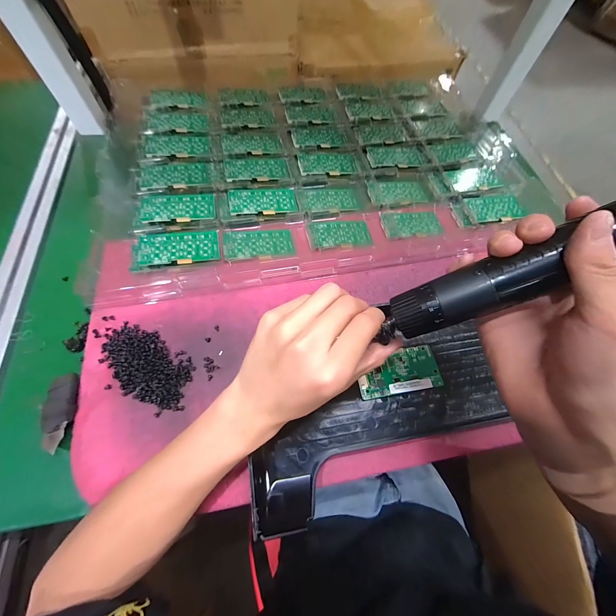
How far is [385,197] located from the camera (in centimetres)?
43.3

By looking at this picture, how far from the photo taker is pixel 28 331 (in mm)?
315

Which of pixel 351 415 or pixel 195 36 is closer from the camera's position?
pixel 351 415

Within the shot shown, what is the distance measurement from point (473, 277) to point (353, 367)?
9.6 cm

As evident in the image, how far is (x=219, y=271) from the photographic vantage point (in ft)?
1.14

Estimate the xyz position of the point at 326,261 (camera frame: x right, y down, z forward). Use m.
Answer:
(0.025, -0.064, 0.376)

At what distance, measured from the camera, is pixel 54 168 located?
1.428ft

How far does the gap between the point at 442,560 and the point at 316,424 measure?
0.26m

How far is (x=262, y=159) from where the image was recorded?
0.44 metres

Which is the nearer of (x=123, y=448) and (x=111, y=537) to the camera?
(x=111, y=537)

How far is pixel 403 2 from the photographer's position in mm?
1071

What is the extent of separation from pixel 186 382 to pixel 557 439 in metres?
0.31

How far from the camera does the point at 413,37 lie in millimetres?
926

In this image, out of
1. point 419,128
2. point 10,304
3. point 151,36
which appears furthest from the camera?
point 151,36

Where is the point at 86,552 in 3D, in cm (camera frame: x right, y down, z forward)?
(-16.9, 18.7, 20.9)

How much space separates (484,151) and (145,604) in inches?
29.01

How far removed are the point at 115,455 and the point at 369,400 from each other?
0.26 m

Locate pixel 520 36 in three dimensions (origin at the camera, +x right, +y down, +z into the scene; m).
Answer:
(0.363, -0.463, 0.467)

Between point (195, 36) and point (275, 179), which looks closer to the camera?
point (275, 179)

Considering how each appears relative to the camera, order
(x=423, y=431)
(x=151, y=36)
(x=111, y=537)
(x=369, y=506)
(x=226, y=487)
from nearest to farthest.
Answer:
(x=111, y=537)
(x=226, y=487)
(x=423, y=431)
(x=369, y=506)
(x=151, y=36)

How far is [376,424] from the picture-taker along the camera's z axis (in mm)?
290

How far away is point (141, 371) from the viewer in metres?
0.29

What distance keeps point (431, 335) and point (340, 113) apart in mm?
448
